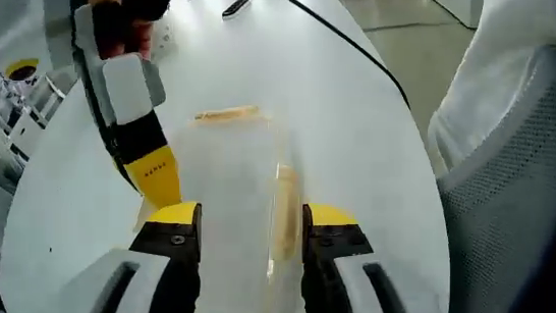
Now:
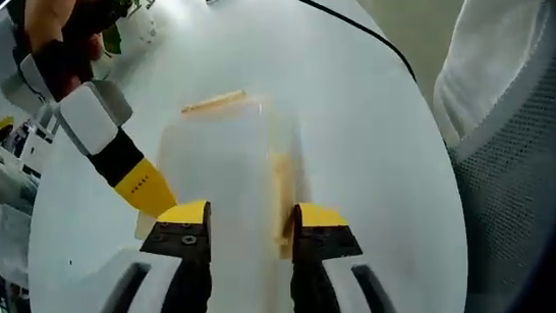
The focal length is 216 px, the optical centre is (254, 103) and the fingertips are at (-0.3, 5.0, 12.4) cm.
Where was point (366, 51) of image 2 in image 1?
[370, 83]
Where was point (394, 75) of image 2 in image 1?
[393, 107]
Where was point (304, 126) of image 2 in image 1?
[308, 144]
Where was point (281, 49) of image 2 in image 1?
[292, 72]
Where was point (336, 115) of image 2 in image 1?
[337, 137]
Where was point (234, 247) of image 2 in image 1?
[230, 251]
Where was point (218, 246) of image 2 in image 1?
[214, 249]
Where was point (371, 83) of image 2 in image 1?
[371, 111]
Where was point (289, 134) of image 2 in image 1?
[293, 149]
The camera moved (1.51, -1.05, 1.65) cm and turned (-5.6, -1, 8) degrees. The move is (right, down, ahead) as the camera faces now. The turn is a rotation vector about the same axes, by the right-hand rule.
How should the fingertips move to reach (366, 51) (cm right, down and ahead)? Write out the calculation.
Same point in image 1: (370, 83)
Lens distortion: too large to triangulate
Depth by eye: about 23.4 cm
Right of the camera: about 13.7 cm
Down from the camera: about -6.4 cm
Offset = (right, down, depth) - fingertips = (13.7, -6.4, 23.4) - (-0.3, 5.0, 12.4) = (14.0, -11.4, 11.0) cm
Between the fingers? no
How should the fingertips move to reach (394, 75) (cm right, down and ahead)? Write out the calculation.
Same point in image 1: (393, 107)
Lens distortion: too large to triangulate
Depth by eye: about 19.8 cm
Right of the camera: about 15.3 cm
Down from the camera: about -3.1 cm
Offset = (right, down, depth) - fingertips = (15.3, -3.1, 19.8) - (-0.3, 5.0, 12.4) = (15.6, -8.1, 7.4) cm
Between the fingers? no
